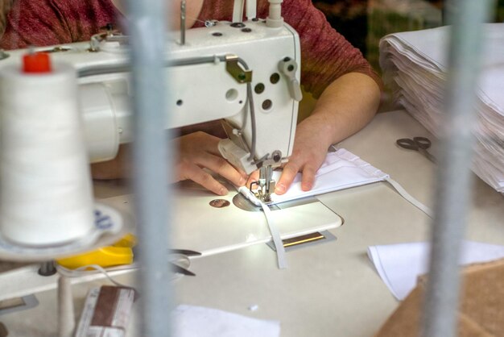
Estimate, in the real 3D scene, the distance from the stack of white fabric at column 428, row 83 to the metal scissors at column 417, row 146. Somewhere around 10.2 centimeters.
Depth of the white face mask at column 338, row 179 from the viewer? I'd say 168.6 centimeters.
